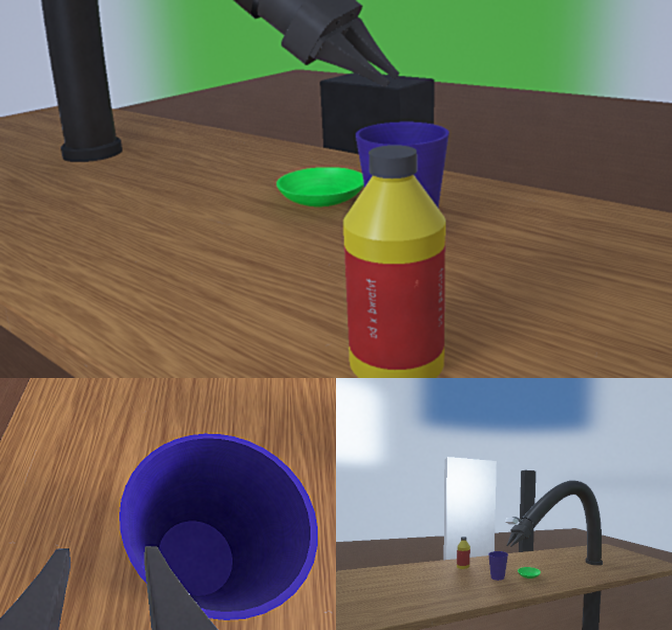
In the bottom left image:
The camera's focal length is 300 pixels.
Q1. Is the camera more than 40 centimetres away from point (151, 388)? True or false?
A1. False.

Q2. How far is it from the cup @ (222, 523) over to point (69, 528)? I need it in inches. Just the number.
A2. 5.0

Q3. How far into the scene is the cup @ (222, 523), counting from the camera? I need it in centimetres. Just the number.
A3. 23.8

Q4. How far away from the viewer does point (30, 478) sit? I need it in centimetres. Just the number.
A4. 27.0

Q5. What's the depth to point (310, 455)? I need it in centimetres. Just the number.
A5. 28.0

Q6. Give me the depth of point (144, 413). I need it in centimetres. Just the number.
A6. 29.6

